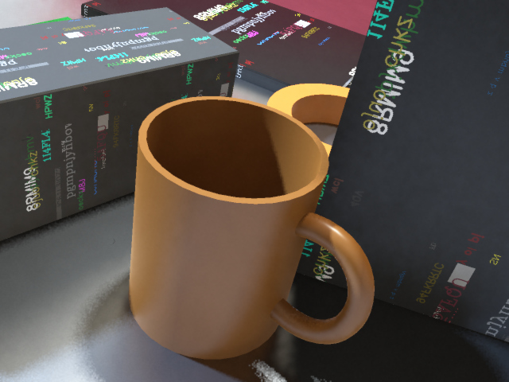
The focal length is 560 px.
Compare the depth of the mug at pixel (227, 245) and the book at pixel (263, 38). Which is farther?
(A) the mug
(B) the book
(B)
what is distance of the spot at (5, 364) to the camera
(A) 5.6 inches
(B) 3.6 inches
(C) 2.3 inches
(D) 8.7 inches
(D)
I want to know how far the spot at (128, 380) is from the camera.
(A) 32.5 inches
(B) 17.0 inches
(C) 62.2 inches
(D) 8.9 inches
(D)
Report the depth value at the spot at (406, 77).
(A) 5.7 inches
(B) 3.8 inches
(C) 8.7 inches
(C)
